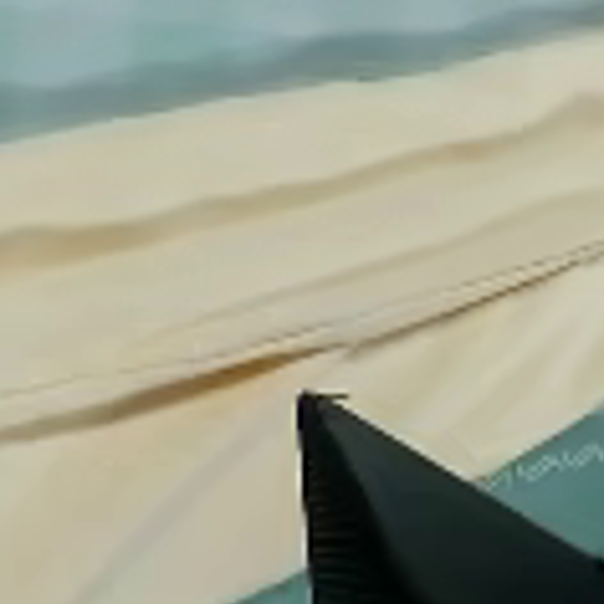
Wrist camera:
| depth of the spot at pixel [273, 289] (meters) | 0.40 |
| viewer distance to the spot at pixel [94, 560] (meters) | 0.37 |
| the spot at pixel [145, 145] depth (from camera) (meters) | 0.36 |
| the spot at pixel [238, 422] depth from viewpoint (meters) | 0.40 |
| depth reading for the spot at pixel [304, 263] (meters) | 0.41 |
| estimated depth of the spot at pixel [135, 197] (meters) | 0.36 |
